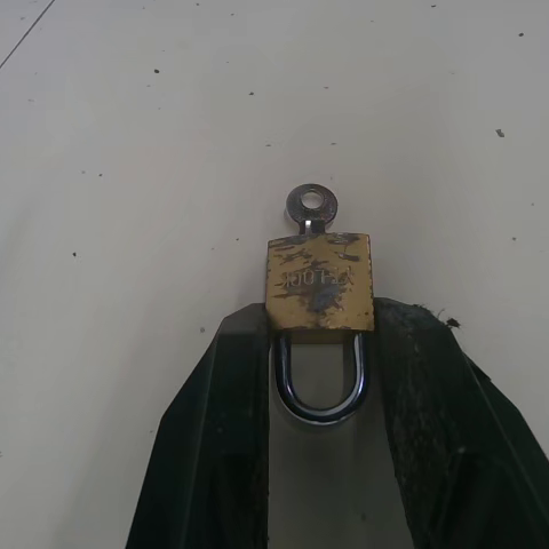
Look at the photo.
Standing equally far from each, which of the scratched brass padlock or the silvery round-headed key near (x=312, y=220) would call for the shorter focal length to fill the shot?

The scratched brass padlock.

If you moved each item into the custom-cut foam slot meant for the other, which would drop in easily, the silvery round-headed key near (x=312, y=220) or the scratched brass padlock?

The silvery round-headed key.

